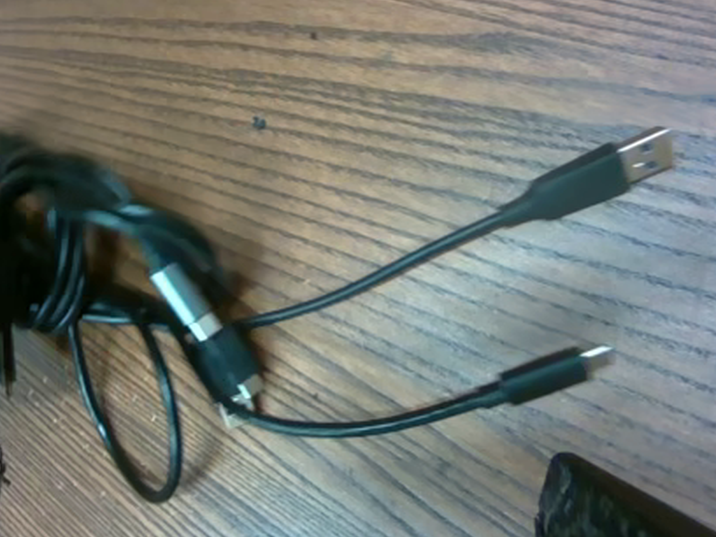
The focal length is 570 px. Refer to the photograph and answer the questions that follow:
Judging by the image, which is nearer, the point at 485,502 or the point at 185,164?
the point at 485,502

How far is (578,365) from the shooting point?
18.3cm

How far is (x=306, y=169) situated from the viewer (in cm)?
21.8

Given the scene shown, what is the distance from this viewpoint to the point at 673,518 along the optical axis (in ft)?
0.249

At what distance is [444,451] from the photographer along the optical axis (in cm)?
19.2

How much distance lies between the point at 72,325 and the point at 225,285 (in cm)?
7.5

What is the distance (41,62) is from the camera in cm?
26.9

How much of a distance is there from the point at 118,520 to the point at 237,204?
0.466ft

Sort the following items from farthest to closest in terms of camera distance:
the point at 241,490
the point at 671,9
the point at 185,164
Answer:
1. the point at 185,164
2. the point at 241,490
3. the point at 671,9

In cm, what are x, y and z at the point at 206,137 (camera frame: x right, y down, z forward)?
(-6.4, -5.5, 23.4)

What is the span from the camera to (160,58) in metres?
0.245

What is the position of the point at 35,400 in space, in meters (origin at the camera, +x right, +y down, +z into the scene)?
(-0.151, 0.062, 0.247)

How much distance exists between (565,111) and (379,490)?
139 mm

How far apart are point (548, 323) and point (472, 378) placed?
0.095ft

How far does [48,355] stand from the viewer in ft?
0.813

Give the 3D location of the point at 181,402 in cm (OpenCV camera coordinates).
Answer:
(-7.2, 5.5, 22.4)

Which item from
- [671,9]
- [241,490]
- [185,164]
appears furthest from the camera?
[185,164]

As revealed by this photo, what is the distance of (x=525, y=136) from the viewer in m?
0.195

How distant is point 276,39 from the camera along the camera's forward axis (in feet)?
0.748

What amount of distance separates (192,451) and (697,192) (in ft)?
0.634

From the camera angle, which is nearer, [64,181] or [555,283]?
[555,283]

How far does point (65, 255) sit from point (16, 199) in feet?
0.153
